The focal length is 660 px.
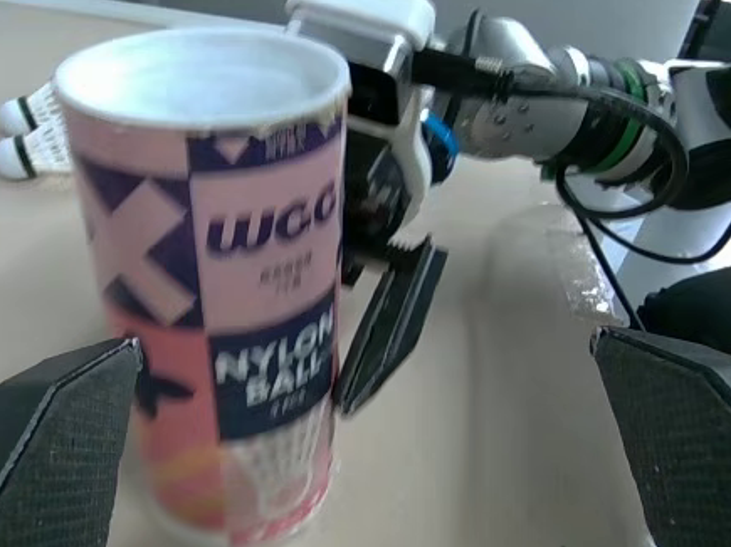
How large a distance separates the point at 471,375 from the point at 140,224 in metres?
0.19

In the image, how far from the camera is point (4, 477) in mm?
60

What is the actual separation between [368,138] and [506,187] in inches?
10.33

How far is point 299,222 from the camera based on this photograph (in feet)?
0.50

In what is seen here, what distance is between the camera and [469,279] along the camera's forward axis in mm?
368

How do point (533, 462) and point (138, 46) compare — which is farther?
point (533, 462)

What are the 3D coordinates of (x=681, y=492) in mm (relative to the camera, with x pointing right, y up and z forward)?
(38, -27, 80)

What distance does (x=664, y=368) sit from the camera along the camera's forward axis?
0.08 meters

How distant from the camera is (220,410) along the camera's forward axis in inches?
6.65

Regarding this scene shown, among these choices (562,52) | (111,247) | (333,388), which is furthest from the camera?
(562,52)

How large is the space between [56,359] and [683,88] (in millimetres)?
362

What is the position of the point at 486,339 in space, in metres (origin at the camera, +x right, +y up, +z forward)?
(0.058, -0.032, 0.323)

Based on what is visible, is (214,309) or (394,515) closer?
(214,309)

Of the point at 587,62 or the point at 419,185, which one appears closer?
the point at 419,185

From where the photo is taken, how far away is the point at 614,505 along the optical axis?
9.66 inches

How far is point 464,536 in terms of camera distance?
0.735 feet

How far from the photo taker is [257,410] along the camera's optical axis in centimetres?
17.3

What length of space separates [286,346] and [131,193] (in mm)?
54

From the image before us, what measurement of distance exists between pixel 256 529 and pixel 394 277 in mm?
96

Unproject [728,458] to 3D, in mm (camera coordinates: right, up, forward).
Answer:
(39, -20, 72)

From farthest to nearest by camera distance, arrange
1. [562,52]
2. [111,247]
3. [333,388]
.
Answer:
1. [562,52]
2. [333,388]
3. [111,247]

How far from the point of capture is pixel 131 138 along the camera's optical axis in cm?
13.0

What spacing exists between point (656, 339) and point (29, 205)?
1.188 feet
